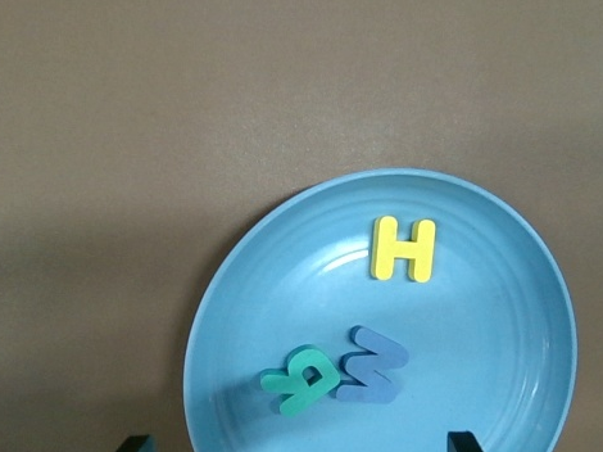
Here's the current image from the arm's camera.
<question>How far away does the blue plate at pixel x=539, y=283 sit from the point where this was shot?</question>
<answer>About 24.9 centimeters</answer>
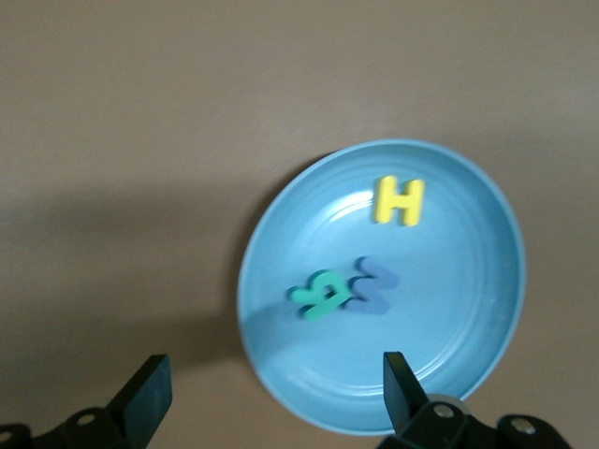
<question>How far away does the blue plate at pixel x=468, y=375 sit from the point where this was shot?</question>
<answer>About 25.9 centimeters</answer>
